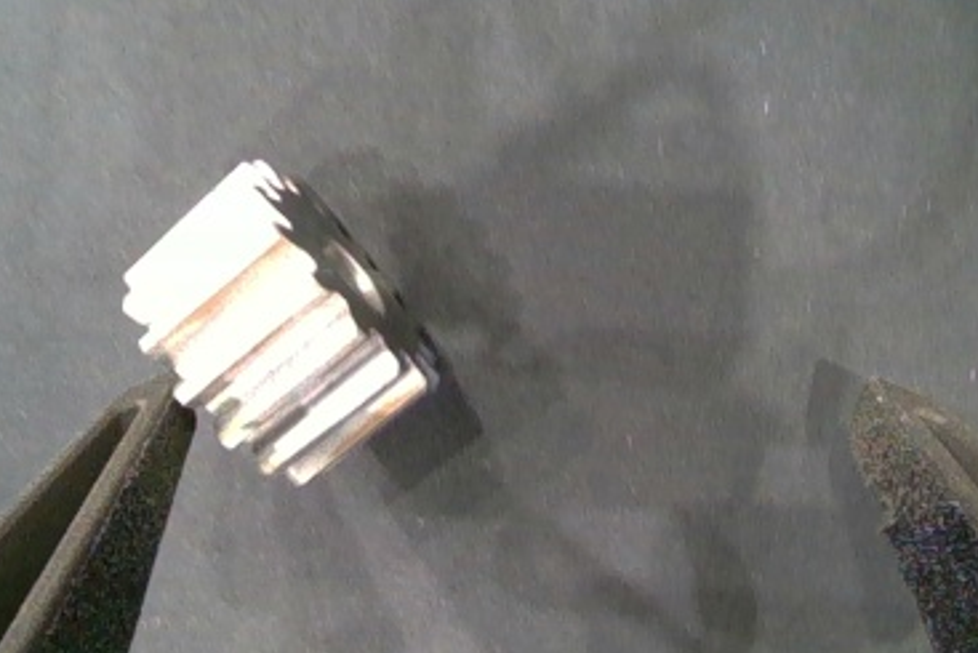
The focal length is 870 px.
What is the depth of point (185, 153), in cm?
14.7
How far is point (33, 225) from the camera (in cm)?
15.3
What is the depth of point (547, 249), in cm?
14.6
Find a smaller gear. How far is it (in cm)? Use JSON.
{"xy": [286, 323], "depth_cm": 11.0}
